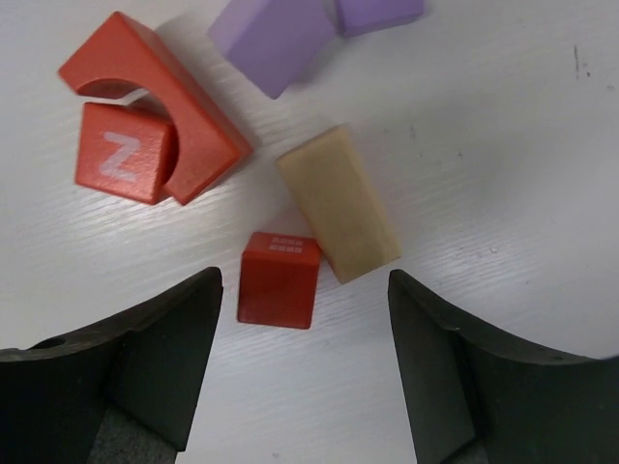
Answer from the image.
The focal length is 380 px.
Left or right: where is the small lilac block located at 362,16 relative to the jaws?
right
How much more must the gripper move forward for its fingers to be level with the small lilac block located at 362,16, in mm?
61 mm
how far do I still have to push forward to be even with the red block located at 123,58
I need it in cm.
3.9 cm
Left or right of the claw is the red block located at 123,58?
left
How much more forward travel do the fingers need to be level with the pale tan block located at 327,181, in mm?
28 mm
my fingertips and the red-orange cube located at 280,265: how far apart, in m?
0.013 m
